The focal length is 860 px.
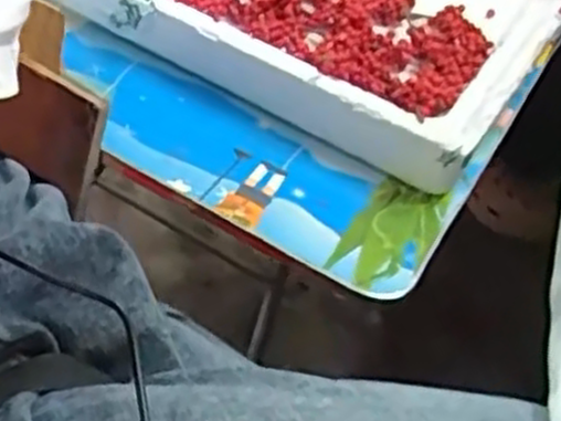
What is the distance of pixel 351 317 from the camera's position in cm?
125.0

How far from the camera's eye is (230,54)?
0.686 meters

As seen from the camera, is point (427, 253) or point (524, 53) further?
point (524, 53)

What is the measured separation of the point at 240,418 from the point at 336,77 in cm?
37.0

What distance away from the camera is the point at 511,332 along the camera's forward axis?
4.338 feet

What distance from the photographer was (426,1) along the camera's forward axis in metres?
0.849

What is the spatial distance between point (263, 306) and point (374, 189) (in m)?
0.423

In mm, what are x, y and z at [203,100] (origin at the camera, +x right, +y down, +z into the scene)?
(-63, -91, 709)

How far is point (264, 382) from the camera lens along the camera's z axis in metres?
0.388

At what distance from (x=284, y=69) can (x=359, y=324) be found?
2.102 feet

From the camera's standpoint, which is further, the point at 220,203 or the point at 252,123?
the point at 252,123

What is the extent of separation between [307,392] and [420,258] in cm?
27.3

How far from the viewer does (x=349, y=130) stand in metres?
0.671

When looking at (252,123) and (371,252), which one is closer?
(371,252)

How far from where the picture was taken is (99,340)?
41.4 centimetres

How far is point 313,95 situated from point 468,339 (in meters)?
0.744

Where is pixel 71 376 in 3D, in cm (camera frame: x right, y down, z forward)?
(-9.9, 7.8, 40.5)

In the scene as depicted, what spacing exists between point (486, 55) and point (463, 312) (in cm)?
65.6

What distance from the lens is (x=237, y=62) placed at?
0.687 metres

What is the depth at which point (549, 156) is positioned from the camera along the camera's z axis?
137.9cm

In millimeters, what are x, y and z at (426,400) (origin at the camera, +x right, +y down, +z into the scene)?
(61, 80, 387)
